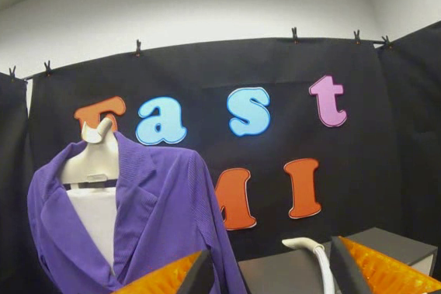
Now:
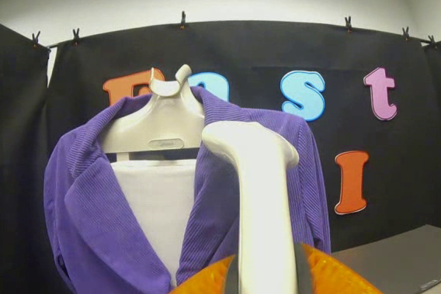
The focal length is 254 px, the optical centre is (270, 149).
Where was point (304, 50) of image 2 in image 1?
[251, 66]
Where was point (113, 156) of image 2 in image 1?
[68, 185]
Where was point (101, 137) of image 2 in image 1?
[58, 173]
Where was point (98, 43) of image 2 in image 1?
[66, 75]
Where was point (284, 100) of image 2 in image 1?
[231, 117]
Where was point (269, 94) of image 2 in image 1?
[216, 113]
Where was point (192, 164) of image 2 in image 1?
[114, 191]
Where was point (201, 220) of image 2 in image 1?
[122, 228]
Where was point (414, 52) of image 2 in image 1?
[366, 55]
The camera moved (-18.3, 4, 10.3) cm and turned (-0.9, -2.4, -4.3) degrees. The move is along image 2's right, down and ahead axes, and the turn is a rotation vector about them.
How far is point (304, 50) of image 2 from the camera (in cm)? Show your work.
In image 1: (251, 66)
Lens distortion: too large to triangulate
Depth by eye ≈ 115.8 cm
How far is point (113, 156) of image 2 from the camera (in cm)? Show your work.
In image 1: (68, 185)
Lens distortion: too large to triangulate
Depth by eye ≈ 32.4 cm
